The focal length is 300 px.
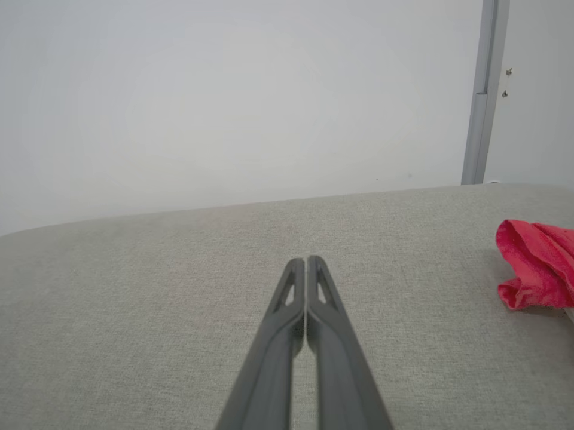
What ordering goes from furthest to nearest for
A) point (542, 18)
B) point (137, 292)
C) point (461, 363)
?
point (542, 18) → point (137, 292) → point (461, 363)

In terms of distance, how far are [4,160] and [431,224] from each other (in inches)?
36.54

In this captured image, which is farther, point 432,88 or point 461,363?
point 432,88

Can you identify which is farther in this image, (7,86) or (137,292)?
(7,86)

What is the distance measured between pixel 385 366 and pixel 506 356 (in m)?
0.083

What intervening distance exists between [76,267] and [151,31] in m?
0.419

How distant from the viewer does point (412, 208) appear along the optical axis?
37.8 centimetres

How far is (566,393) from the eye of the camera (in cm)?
16.7

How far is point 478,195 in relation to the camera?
390mm

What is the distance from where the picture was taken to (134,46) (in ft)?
1.776

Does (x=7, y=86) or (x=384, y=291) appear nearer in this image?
(x=384, y=291)

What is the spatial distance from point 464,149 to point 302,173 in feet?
1.075

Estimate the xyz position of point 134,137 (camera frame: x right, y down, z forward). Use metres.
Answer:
(-0.322, -0.164, 0.635)

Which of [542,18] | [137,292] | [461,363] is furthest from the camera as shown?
[542,18]

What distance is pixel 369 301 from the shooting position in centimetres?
25.0

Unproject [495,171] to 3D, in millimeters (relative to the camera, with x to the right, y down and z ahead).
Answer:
(448, -94, 607)

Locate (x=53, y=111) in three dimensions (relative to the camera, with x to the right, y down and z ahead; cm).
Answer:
(-49.1, -21.9, 62.5)

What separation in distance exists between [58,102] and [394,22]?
673 mm

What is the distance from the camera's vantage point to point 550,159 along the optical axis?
581 mm

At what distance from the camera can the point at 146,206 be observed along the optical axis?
2.347ft

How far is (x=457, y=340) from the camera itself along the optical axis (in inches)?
8.20

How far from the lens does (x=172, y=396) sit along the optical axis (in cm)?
21.5

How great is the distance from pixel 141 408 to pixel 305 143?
1.643 ft
